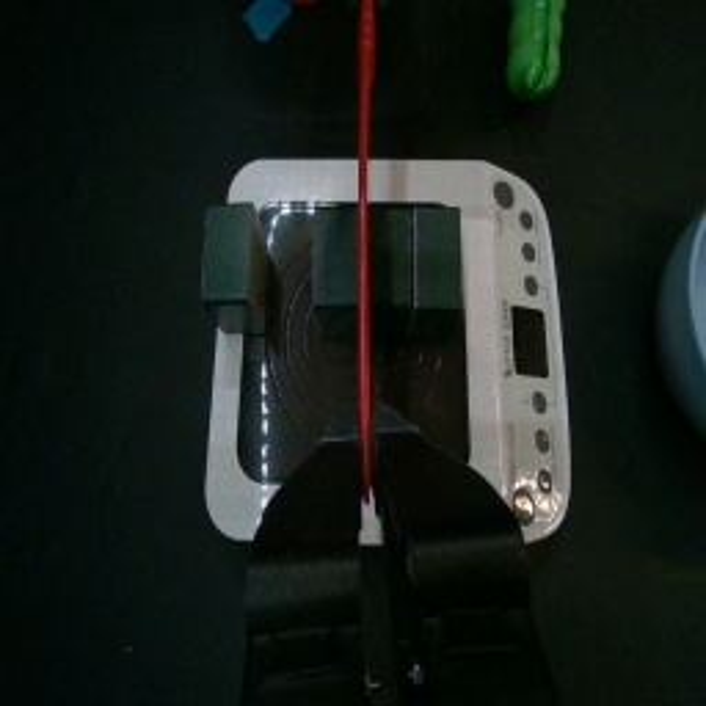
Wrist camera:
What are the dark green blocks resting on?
The white appliance.
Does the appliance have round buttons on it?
Yes, several.
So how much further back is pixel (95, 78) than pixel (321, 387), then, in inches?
Pixel (95, 78) sits 2.1 inches further back.
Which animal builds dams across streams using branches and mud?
The beaver.
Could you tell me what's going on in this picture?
A black gripper holds a thin red object above a white appliance with a control panel and dark green blocks on it, all on a dark surface.
